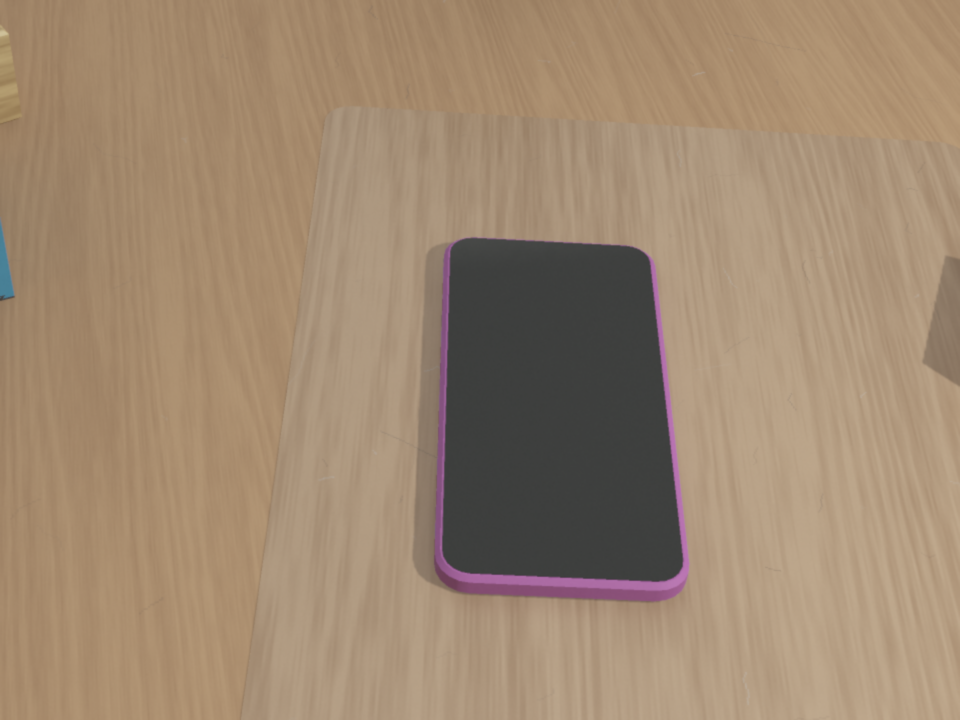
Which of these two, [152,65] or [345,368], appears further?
[152,65]

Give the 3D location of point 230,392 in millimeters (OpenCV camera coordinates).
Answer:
(-80, 10, 519)

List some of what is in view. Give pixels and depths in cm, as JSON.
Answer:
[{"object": "phone", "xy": [556, 425], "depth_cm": 50.6}]

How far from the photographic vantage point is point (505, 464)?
492mm

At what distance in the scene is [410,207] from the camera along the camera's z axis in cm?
59.2

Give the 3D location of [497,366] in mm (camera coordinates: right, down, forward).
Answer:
(6, 2, 523)

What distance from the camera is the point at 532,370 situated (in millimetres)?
523

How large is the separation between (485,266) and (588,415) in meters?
0.08

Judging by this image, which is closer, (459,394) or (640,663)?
(640,663)

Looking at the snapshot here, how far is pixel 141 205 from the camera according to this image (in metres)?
0.58

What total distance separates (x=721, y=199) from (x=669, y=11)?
132 mm

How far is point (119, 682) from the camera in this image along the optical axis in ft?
1.44

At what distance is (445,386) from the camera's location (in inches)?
20.29

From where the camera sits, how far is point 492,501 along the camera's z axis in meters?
0.48

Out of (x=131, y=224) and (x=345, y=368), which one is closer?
(x=345, y=368)

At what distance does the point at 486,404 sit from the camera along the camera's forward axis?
0.51m

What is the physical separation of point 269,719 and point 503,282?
0.18m

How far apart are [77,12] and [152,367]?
0.22 meters
